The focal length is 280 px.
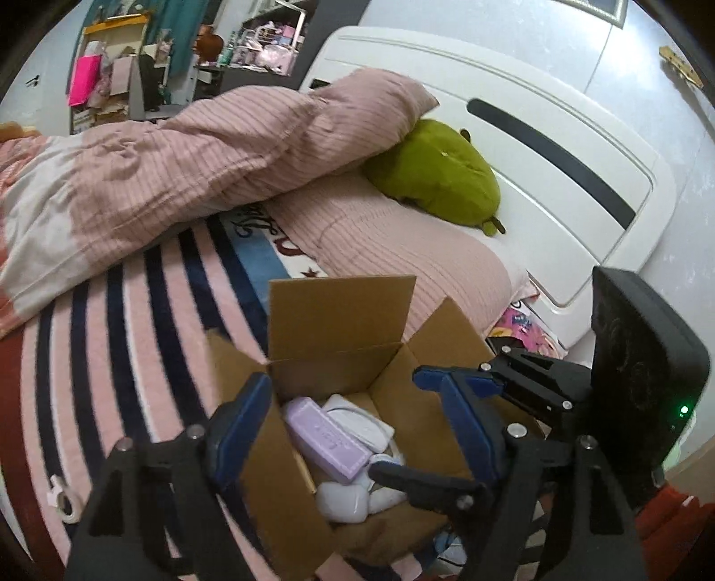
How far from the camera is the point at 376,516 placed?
0.689ft

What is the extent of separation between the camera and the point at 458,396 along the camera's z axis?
101 mm

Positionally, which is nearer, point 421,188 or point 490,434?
point 490,434

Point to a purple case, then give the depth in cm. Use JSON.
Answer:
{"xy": [326, 438], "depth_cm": 22.9}

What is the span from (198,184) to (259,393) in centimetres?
34.7

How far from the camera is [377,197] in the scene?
57.5 cm

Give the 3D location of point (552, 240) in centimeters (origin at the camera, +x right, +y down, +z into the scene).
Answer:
(46.5, -14.6, 51.8)

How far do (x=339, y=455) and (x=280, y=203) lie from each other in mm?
455

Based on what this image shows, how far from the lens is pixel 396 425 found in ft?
0.940

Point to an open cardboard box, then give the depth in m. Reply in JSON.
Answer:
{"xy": [340, 313], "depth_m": 0.217}

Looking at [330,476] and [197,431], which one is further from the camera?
[330,476]

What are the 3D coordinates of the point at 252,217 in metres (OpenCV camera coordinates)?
(-0.209, -0.169, 0.504)

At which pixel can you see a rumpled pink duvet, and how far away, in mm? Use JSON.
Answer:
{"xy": [201, 157], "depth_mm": 314}

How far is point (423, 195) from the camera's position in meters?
0.546

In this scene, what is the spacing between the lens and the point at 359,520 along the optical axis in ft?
0.638

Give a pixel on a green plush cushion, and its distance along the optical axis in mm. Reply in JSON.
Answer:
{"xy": [438, 179], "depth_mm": 510}

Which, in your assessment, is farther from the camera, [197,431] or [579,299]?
[579,299]

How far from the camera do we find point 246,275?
1.323 feet

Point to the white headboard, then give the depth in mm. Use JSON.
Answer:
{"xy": [559, 148], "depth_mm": 444}

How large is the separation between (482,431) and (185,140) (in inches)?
18.86

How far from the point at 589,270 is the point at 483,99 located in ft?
1.705

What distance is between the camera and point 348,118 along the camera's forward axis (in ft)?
1.335
